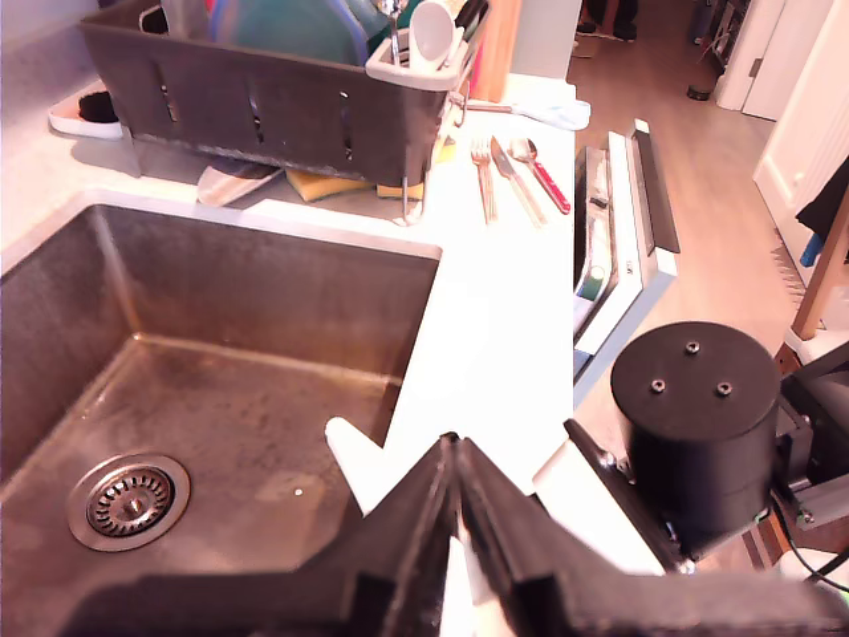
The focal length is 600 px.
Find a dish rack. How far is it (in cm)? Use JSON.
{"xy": [263, 106], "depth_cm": 55.5}
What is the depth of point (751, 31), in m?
3.391
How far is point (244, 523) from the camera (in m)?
0.563
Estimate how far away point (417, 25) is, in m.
0.528
